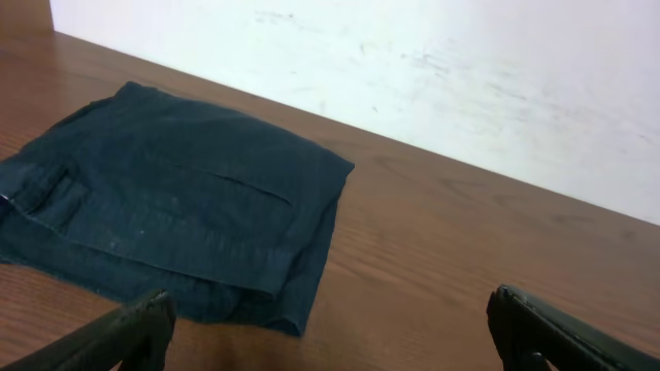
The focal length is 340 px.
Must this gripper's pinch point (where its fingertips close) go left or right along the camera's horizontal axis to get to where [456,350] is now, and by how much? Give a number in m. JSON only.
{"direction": "right", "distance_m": 0.105}

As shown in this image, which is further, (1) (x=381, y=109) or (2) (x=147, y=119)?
(1) (x=381, y=109)

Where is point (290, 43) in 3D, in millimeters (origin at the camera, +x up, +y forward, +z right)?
(223, 521, -65)

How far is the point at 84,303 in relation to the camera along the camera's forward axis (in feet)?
0.729

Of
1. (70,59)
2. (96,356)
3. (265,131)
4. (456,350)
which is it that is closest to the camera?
(96,356)

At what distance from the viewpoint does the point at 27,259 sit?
21.7 centimetres

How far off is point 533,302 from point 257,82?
549mm

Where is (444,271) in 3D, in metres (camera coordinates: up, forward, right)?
(-0.090, 0.353, 0.119)

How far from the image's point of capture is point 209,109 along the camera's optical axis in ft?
1.251

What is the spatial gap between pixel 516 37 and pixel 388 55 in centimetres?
18.5

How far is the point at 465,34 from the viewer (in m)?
0.489

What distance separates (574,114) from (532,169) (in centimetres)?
10.9

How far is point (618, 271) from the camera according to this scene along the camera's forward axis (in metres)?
0.451

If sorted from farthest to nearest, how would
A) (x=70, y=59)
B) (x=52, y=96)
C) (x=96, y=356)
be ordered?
(x=70, y=59), (x=52, y=96), (x=96, y=356)

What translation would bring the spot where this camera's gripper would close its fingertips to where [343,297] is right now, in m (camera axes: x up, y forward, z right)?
(-0.063, 0.195, 0.011)

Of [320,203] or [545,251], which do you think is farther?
[545,251]

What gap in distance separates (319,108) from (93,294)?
0.427m

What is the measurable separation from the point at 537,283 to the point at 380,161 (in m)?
0.257

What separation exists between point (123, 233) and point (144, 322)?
0.631ft

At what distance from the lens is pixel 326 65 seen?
0.533 meters

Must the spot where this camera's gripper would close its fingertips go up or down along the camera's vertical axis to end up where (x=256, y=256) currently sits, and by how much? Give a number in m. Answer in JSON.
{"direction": "down", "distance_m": 0.021}

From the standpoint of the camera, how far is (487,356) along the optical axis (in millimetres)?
282

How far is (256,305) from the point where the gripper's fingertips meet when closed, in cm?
16.6

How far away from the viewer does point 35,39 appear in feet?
1.701

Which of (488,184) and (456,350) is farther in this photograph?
(488,184)

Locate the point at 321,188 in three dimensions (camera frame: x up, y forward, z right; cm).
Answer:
(-0.2, 34.6, -1.1)

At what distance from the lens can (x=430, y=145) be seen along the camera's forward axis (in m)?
0.588
